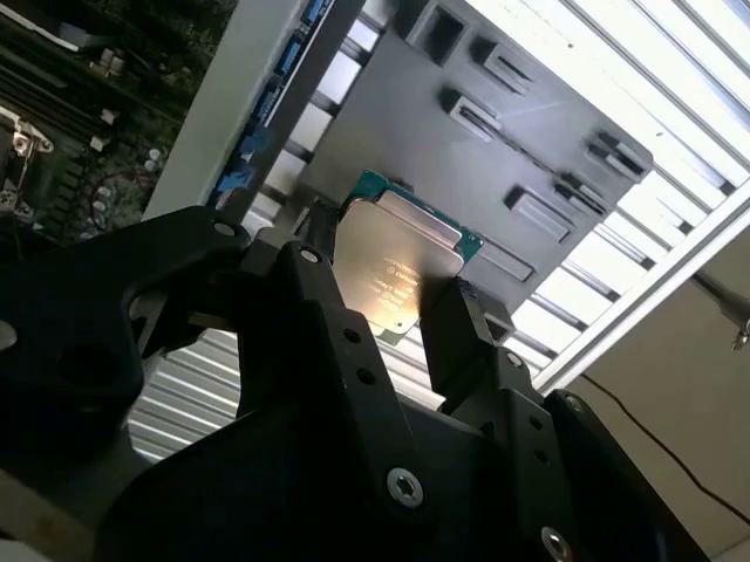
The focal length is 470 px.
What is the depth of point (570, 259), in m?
0.40
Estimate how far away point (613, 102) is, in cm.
33.3
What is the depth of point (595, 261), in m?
0.40
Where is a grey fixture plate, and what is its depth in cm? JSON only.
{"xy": [441, 55], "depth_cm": 28.3}
